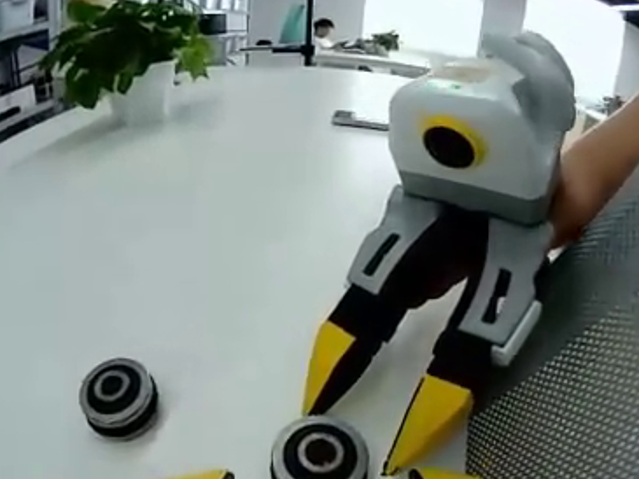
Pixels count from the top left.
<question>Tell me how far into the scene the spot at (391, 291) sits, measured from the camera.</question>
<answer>7.1 inches</answer>
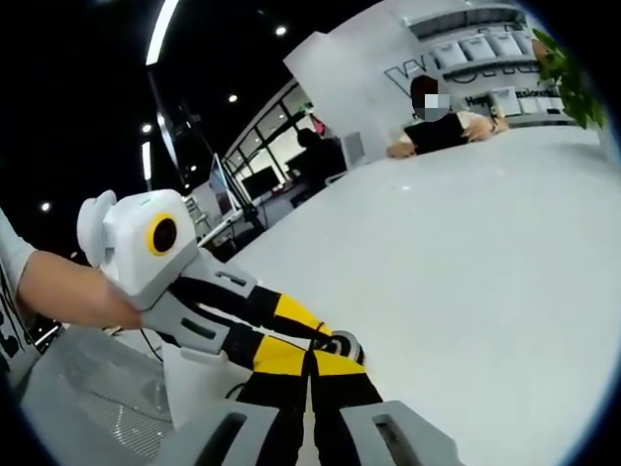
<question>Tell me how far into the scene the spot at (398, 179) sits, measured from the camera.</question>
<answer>19.0 inches</answer>
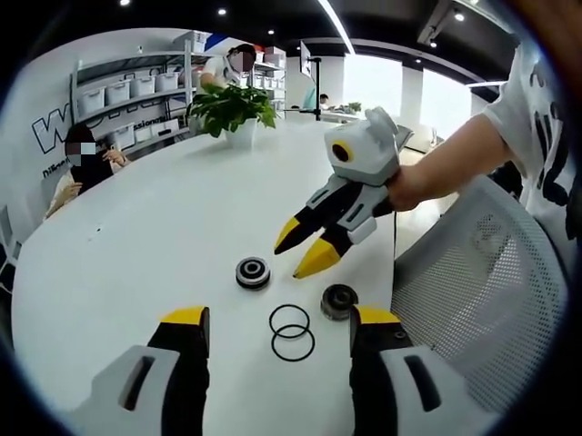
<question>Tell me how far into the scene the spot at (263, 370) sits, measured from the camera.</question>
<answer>5.8 inches</answer>
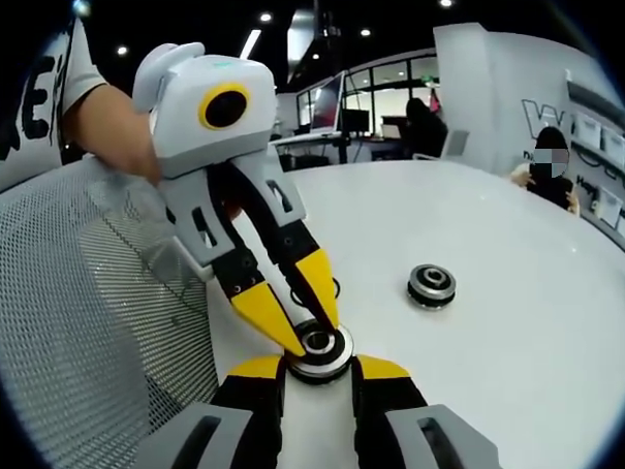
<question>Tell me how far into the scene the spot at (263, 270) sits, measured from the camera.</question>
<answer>8.5 inches</answer>
